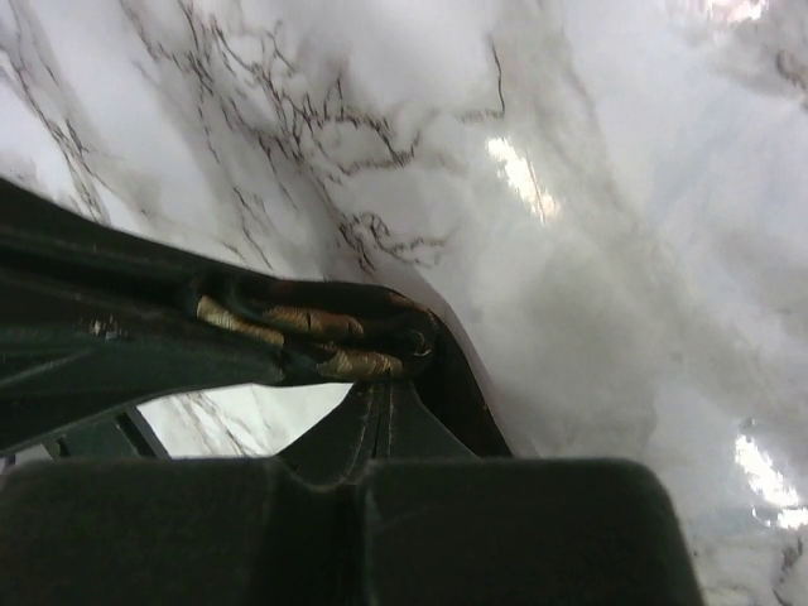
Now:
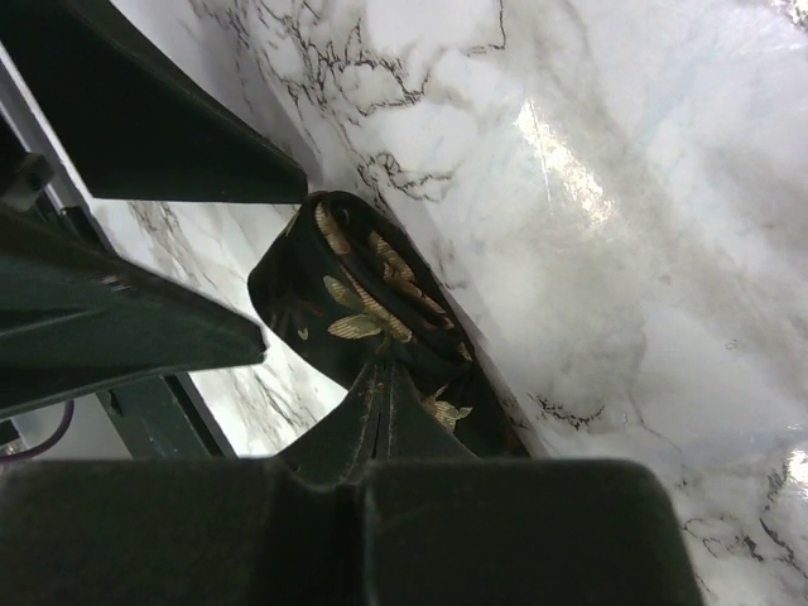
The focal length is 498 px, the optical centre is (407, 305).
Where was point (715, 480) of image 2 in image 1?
[728, 552]
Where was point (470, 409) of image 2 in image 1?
hidden
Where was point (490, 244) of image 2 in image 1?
[488, 312]
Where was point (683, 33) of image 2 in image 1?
[697, 115]
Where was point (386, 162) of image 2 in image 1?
[372, 223]
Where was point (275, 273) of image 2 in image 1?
moved
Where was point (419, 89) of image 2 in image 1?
[409, 150]
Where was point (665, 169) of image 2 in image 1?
[678, 249]
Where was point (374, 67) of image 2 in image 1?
[357, 125]
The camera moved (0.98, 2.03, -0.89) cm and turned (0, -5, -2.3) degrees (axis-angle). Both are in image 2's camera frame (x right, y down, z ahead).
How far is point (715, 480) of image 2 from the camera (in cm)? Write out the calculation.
Same point in image 1: (728, 552)
Lens distortion: small
Without the rotation = (728, 552) rotated by (0, 5, 2.3) degrees = (782, 582)
Shift in y = 582 - 480 = 102 px
Pixels from centre = 582 - 305 = 277 px
Depth = (focal length * move down - pixels from centre * move ahead) / shift = (498 * 2.03 - 277 * (-0.89)) / 102 = (1010.94 - (-246.53)) / 102 = 1257.47 / 102 = 12.3 cm
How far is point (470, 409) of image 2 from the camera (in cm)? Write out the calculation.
Same point in image 1: hidden, so can't triangulate
Depth by eye ~ 14.8 cm
